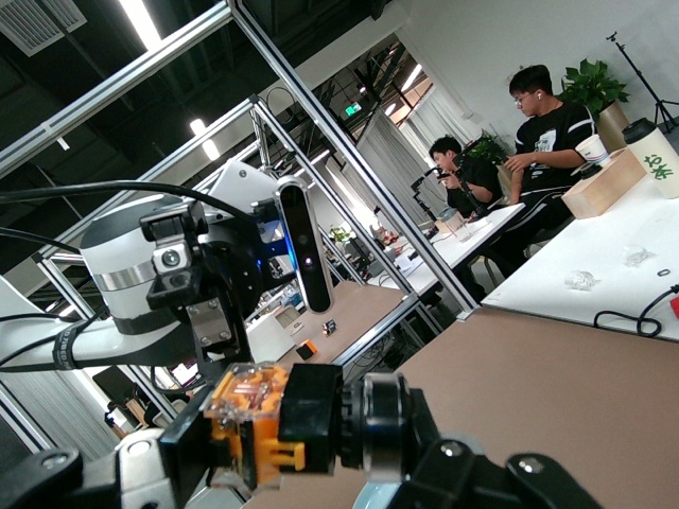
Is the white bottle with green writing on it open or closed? It is closed with a dark lid.
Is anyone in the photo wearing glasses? Yes, one person is.
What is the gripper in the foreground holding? It doesn't appear to be holding anything that can be made out clearly.
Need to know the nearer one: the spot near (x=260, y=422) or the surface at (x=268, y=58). spot near (x=260, y=422)
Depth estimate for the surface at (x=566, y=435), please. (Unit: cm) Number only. 59.9
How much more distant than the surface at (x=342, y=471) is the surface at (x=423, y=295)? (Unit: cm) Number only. 90.5
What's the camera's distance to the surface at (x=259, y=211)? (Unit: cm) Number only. 29.4
